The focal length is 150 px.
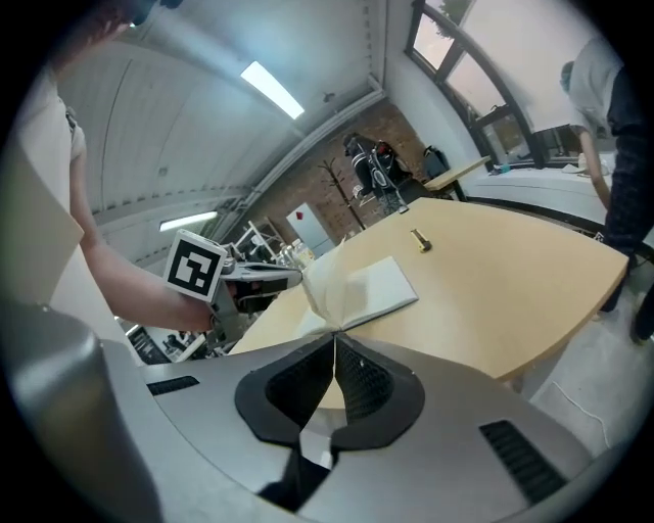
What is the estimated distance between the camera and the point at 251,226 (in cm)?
318.6

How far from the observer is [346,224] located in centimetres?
340.1

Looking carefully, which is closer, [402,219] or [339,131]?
[402,219]

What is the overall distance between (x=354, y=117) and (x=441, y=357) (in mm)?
3860

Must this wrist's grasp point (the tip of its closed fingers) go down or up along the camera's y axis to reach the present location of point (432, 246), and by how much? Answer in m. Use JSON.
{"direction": "up", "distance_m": 0.086}

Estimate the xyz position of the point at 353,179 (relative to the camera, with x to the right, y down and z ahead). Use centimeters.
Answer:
(41.2, -171.0, 300.1)

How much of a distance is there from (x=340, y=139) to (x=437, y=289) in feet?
11.77

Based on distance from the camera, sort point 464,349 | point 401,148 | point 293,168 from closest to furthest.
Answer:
point 464,349
point 401,148
point 293,168

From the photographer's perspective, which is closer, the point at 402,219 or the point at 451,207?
the point at 451,207

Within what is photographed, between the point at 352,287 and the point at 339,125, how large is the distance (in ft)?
11.64

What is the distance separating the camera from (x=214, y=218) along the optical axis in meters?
3.28

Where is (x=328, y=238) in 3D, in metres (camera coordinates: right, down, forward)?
(-0.094, -0.438, 3.008)

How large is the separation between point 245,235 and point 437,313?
392.4 centimetres

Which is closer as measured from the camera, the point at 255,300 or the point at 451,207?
the point at 255,300

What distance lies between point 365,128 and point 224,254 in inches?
144.67

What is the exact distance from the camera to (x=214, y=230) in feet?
12.12

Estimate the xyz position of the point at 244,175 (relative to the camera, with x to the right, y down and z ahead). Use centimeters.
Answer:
(-191.9, -185.7, 282.5)

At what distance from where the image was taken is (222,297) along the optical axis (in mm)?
172

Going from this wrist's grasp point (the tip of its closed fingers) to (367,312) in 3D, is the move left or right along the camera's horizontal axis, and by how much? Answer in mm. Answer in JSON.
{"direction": "right", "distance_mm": 68}

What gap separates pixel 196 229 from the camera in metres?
3.19

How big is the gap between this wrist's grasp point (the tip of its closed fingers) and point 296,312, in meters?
0.43

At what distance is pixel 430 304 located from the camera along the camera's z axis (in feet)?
0.67

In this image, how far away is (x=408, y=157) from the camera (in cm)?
257.9

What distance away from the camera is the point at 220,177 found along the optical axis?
2372mm

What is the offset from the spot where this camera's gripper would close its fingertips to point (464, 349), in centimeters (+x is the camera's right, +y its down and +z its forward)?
(14.6, 4.2, 1.4)

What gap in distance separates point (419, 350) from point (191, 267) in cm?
27.6

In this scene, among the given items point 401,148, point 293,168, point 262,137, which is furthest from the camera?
point 293,168
